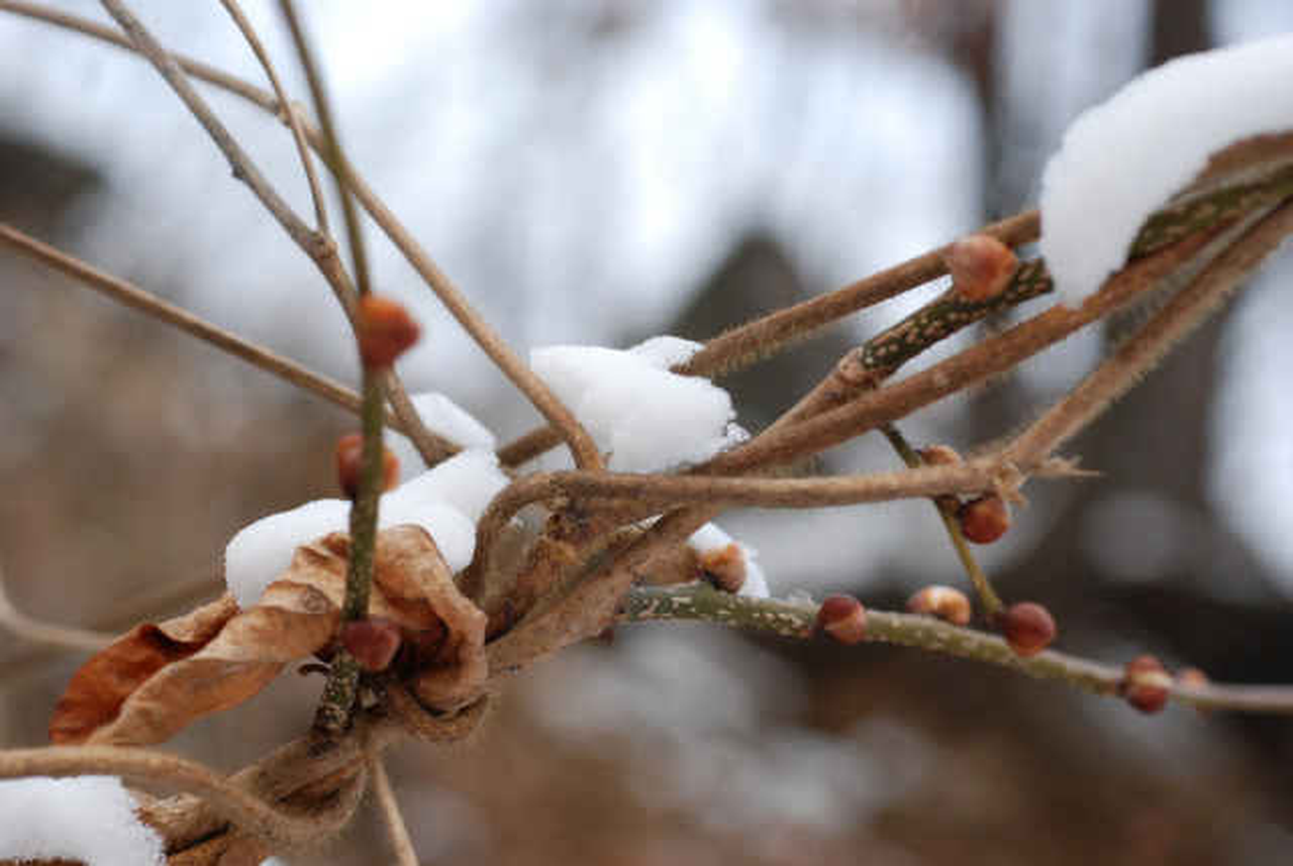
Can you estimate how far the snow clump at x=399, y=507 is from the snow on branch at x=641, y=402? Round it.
3 centimeters
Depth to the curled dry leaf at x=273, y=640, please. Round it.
11 centimeters
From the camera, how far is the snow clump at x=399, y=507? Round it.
12 centimeters
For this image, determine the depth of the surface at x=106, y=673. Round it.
11 centimeters
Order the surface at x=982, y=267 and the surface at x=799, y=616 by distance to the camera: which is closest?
the surface at x=982, y=267
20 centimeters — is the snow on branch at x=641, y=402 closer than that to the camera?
yes
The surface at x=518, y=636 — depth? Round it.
12 centimeters
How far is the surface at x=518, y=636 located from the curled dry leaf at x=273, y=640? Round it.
2 centimeters
